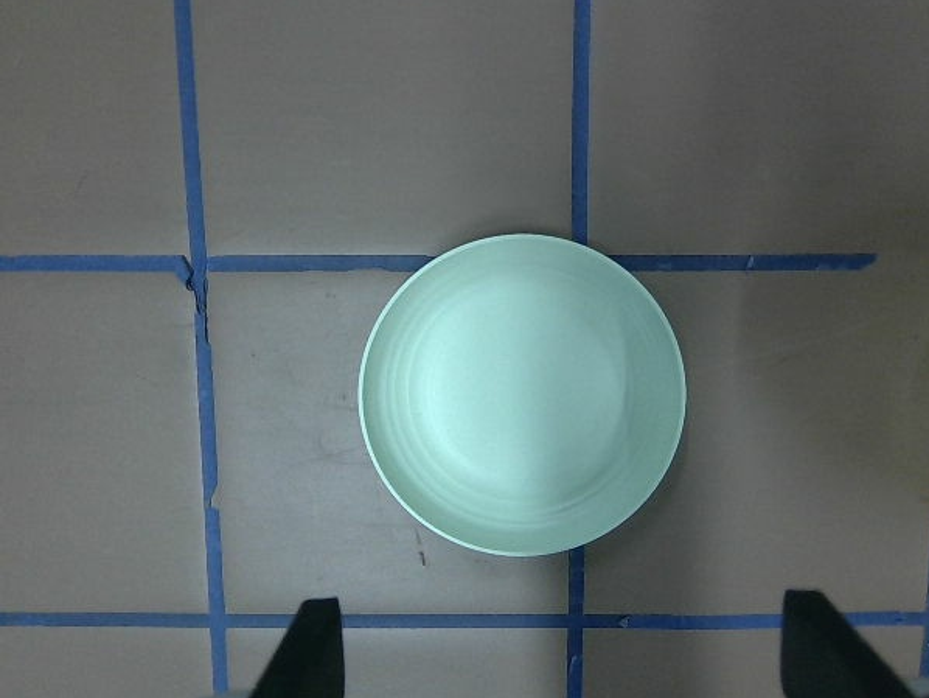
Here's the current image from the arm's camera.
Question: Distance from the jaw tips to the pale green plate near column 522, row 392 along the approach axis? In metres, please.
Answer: 0.302 m.

